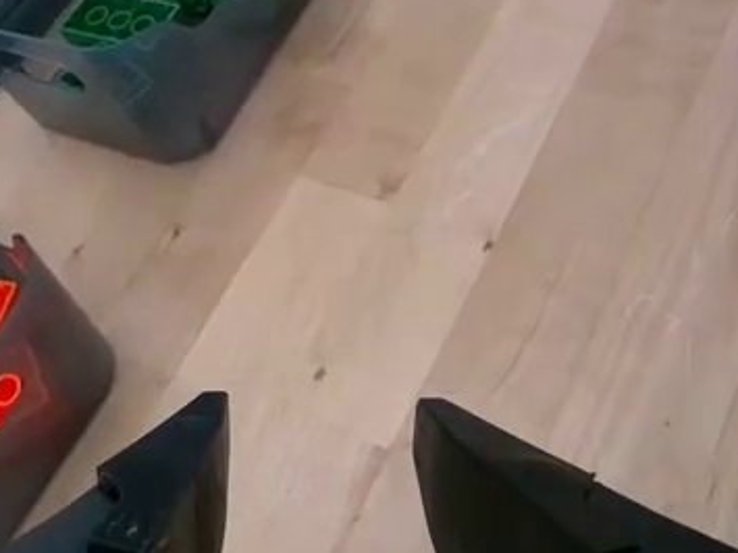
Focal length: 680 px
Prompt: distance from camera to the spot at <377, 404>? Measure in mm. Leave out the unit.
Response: 252

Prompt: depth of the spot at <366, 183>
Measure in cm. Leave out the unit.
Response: 30

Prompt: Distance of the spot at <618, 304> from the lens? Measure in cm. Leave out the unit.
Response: 26

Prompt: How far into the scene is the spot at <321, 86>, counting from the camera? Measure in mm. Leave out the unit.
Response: 334

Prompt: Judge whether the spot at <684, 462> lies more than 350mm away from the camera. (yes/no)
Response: no

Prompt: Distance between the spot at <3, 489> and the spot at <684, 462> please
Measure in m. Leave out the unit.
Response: 0.23

